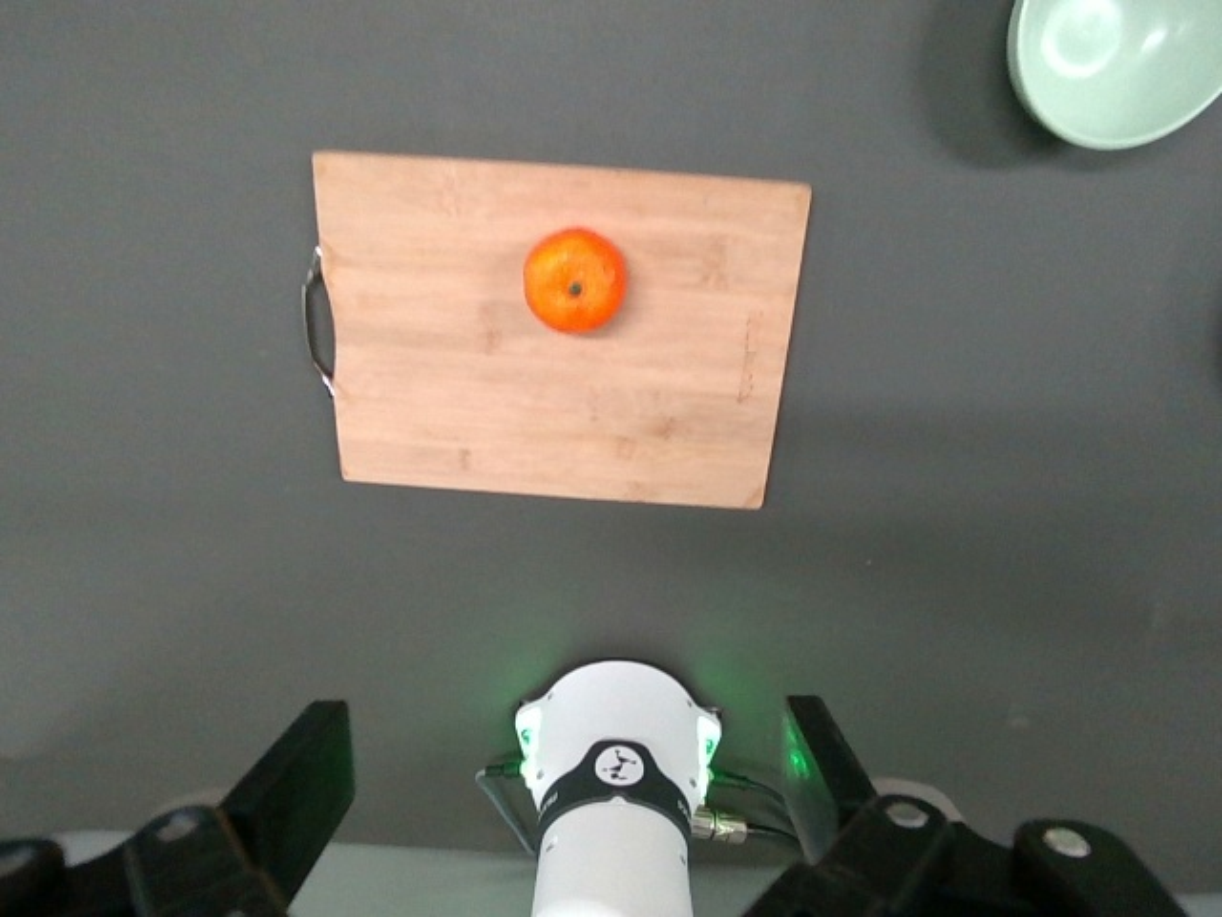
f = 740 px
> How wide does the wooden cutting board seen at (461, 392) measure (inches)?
12.6 in, roughly.
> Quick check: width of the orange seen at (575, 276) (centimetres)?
Just about 6.4 cm.
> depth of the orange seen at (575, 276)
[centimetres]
Approximately 45.5 cm.
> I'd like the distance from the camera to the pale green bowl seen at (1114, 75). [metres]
Approximately 0.452 m.
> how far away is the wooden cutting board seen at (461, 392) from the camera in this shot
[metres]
0.544 m.
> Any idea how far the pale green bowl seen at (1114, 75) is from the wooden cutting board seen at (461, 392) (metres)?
Somewhere around 0.469 m.
